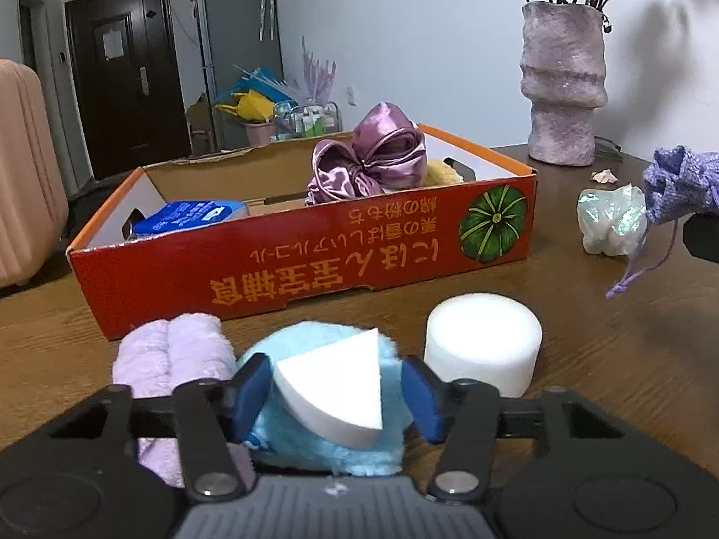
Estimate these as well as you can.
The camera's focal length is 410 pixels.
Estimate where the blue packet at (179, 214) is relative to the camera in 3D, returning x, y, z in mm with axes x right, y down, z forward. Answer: (-118, -36, 289)
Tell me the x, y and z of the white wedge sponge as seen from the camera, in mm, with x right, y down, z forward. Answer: (-3, 42, 135)
